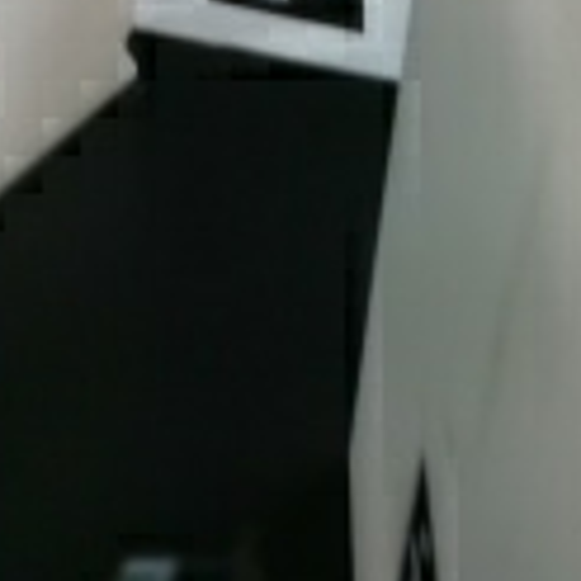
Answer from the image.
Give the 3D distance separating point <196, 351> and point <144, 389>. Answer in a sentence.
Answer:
A straight line from point <196, 351> to point <144, 389> would be 1.2 centimetres long.
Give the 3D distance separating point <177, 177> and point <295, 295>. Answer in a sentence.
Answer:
A straight line from point <177, 177> to point <295, 295> would be 3.6 centimetres long.
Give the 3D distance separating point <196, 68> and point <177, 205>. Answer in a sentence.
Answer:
A straight line from point <196, 68> to point <177, 205> would be 3.1 centimetres long.
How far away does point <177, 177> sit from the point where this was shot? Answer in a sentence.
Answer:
The distance from the camera to point <177, 177> is 19.5 centimetres.
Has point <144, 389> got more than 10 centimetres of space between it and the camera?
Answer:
yes
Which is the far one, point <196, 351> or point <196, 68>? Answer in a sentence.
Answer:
Between point <196, 351> and point <196, 68>, the object deeper in the scene is point <196, 68>.
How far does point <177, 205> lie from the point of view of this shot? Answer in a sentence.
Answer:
The depth of point <177, 205> is 19.1 centimetres.
